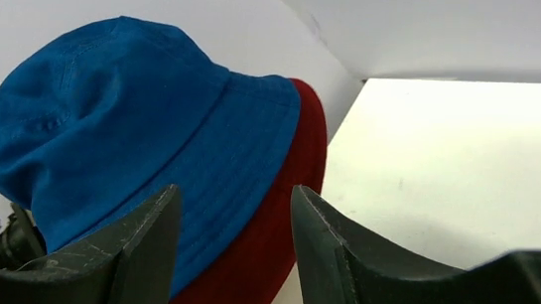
the blue hat at pixel [120, 120] lateral offset from jaws: 59 millimeters left
required lateral move for the dark red hat at pixel [268, 248]: right
measured depth of the blue hat at pixel [120, 120]: 208 millimeters
